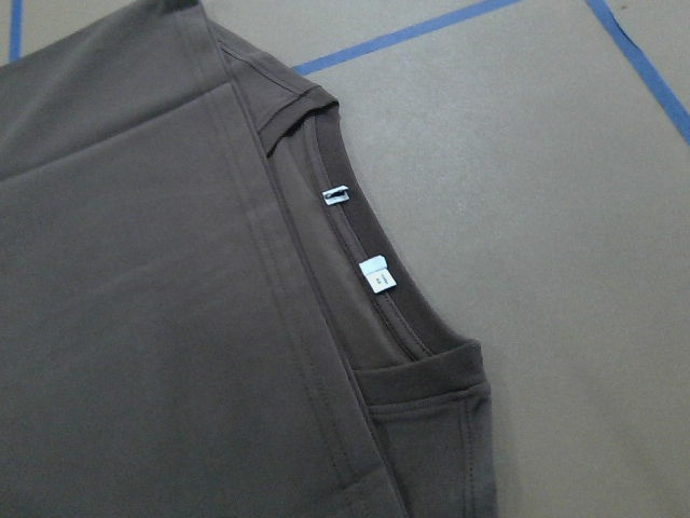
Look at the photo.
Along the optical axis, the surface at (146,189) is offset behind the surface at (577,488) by 102 millimeters.
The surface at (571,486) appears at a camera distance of 205 millimeters.
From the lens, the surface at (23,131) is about 347 millimeters away.
